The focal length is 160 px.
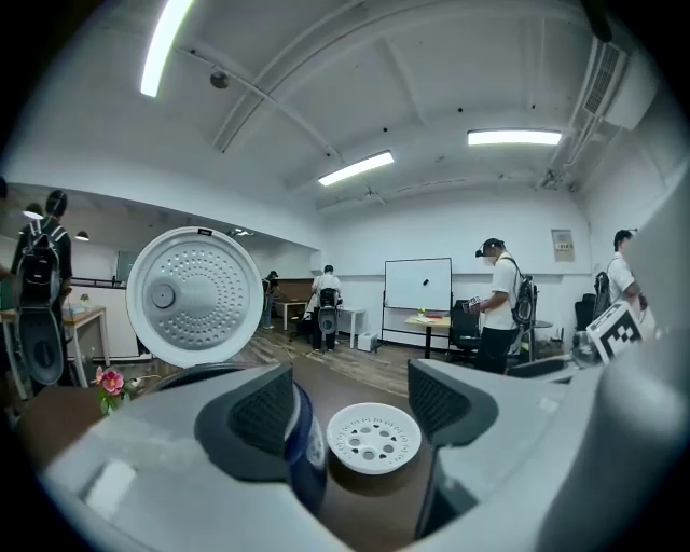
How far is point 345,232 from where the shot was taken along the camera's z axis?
3.692 metres

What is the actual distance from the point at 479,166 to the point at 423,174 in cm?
99.8

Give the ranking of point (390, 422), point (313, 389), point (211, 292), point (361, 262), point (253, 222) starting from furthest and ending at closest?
1. point (361, 262)
2. point (253, 222)
3. point (313, 389)
4. point (390, 422)
5. point (211, 292)

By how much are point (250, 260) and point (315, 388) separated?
496 millimetres

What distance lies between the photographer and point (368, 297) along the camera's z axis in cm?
333.4

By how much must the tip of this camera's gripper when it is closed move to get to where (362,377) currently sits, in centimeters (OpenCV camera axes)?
(14.9, 118.2, 178.1)

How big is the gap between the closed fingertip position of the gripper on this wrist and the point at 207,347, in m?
0.321

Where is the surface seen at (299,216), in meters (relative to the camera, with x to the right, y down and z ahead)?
(-1.145, -1.453, 3.408)

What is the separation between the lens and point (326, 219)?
158.99 inches

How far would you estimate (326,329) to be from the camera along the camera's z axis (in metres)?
2.650

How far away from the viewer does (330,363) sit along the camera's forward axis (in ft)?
7.366

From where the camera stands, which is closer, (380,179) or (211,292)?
(211,292)

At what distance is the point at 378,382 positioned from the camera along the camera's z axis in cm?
179.4

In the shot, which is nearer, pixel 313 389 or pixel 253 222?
pixel 313 389

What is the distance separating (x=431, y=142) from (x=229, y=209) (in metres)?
3.326

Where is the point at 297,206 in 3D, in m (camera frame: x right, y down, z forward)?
(-1.187, -1.661, 3.338)

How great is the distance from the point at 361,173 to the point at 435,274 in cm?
220.2

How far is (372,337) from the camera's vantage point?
2.846m

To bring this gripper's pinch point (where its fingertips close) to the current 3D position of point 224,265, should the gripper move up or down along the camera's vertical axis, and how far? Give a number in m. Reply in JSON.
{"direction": "up", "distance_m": 0.085}

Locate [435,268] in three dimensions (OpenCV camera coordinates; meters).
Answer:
(1.412, -0.200, 2.536)

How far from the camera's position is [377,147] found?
2093 mm

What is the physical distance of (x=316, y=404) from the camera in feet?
1.434

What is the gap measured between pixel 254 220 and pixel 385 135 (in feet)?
8.396

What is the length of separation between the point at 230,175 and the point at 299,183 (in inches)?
51.51

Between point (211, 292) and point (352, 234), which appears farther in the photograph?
point (352, 234)

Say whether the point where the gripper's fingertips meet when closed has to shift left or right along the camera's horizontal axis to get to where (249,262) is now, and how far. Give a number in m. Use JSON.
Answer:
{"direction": "left", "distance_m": 0.225}

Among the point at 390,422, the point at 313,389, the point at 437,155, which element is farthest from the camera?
the point at 437,155
